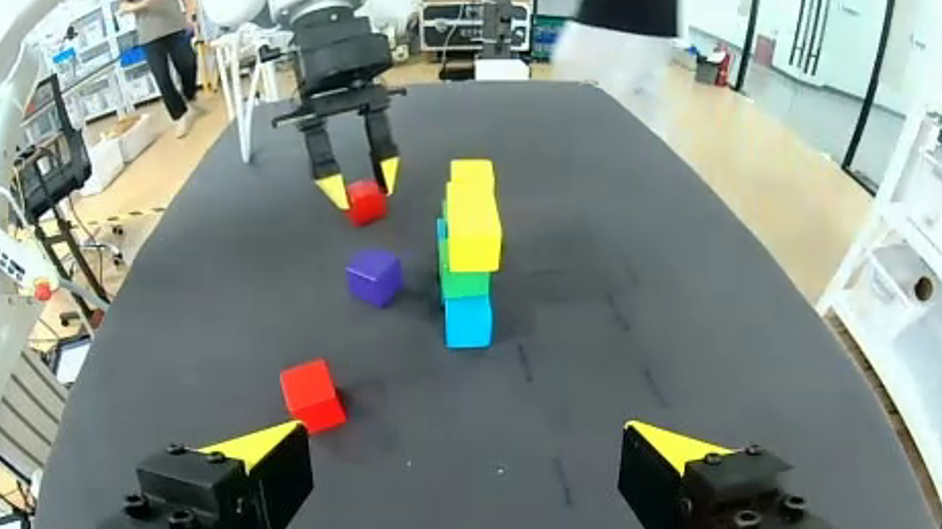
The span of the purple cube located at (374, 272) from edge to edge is 4.2 cm.
